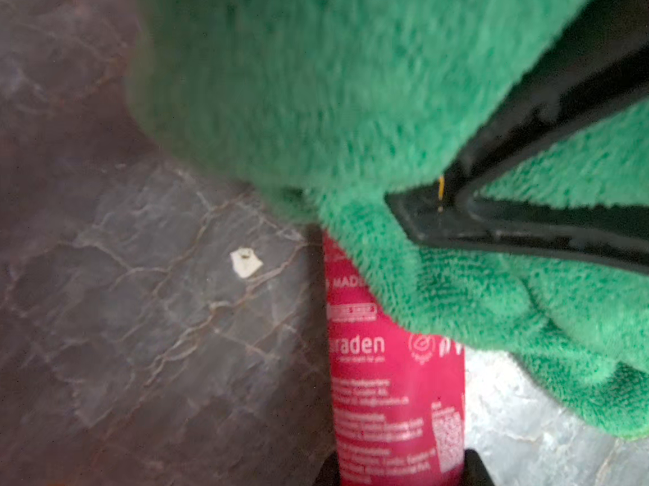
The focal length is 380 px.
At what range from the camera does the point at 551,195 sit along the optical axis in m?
0.056

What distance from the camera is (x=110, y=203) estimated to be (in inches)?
4.14

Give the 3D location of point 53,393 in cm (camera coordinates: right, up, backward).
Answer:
(-6.2, -3.4, -10.3)

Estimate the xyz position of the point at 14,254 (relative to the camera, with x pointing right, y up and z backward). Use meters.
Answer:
(-0.070, -0.003, -0.105)

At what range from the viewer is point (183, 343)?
0.103m

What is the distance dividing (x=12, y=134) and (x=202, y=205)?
4.4 cm

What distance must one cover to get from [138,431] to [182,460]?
12 mm

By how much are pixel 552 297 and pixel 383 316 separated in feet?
0.112

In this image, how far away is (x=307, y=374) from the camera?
102 mm

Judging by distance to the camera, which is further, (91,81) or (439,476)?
(91,81)

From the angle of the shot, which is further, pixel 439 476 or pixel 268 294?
pixel 268 294

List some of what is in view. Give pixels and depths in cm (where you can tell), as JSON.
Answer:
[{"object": "bunched green cloth", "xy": [333, 57]}, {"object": "toothpaste tube", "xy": [394, 401], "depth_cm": 7.4}, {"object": "small white scrap", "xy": [246, 263], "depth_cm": 10.4}]

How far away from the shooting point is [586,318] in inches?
2.60

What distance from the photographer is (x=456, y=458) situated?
0.076 metres

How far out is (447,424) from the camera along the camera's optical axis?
0.076m

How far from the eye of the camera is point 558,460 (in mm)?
98
